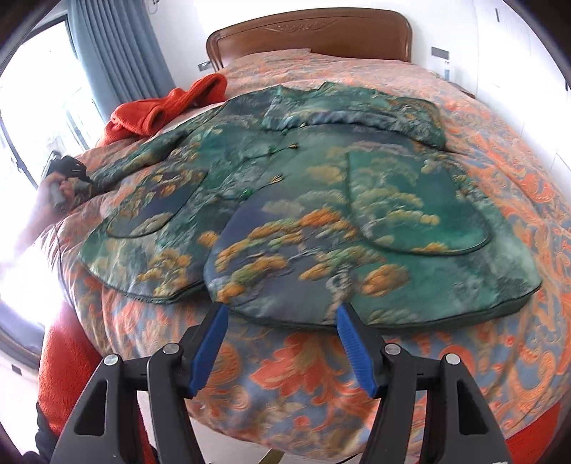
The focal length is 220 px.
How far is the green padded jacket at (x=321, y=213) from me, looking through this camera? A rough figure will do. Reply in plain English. It's roughly 174 millimeters from the lens.
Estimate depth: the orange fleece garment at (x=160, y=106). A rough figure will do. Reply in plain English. Maybe 598 millimeters.
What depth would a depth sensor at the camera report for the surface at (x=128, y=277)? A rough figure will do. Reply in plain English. About 187 millimeters.
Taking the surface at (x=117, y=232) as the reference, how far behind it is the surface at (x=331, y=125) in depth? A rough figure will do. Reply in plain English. 67 millimeters behind.
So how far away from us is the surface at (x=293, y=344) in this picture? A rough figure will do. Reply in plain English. It's roughly 149 millimeters from the lens.
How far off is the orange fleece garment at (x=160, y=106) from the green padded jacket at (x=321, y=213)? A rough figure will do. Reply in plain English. About 813 millimeters, straight-line.
